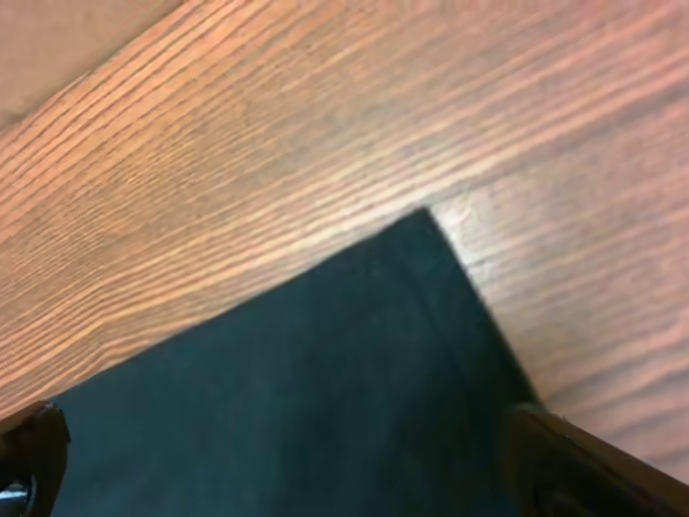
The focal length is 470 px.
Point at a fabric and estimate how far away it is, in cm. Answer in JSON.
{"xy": [313, 408], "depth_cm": 20.8}
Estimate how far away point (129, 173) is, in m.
0.265
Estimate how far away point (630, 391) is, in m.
0.167
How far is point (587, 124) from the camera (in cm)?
18.4
